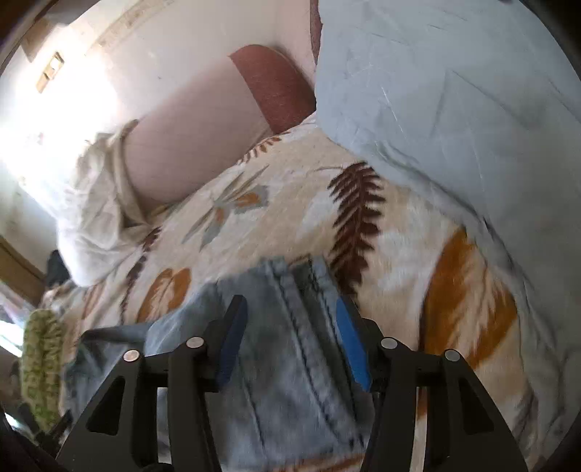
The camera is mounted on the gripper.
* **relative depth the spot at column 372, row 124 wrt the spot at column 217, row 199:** -14.1 cm.
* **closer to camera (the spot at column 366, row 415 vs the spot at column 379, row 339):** The spot at column 379, row 339.
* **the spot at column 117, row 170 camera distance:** 38.6 cm.
